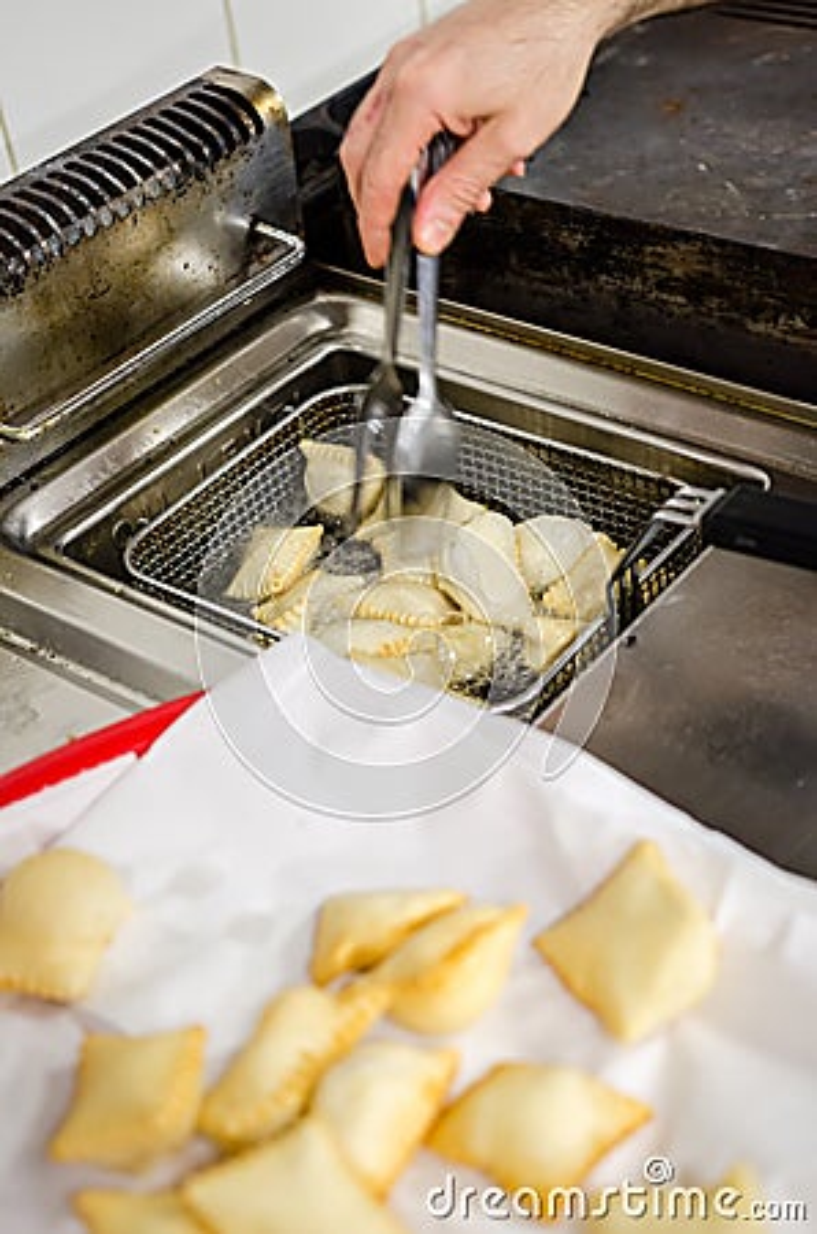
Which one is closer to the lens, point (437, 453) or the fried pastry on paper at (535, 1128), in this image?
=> fried pastry on paper at (535, 1128)
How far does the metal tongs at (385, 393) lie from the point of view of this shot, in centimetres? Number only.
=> 120
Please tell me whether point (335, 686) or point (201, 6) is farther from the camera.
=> point (201, 6)
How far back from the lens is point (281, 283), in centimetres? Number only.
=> 139
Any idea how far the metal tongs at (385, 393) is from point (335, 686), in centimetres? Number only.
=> 23
